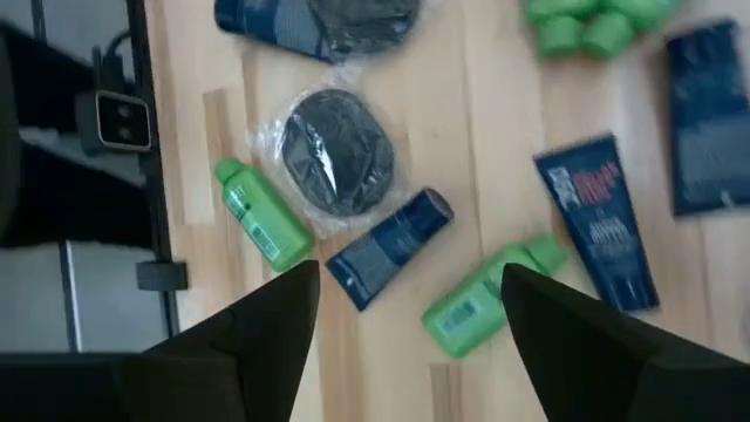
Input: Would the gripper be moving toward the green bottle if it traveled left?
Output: Nope.
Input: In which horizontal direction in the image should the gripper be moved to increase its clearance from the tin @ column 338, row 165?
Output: right
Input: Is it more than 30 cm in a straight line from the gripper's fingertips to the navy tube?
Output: Nope.
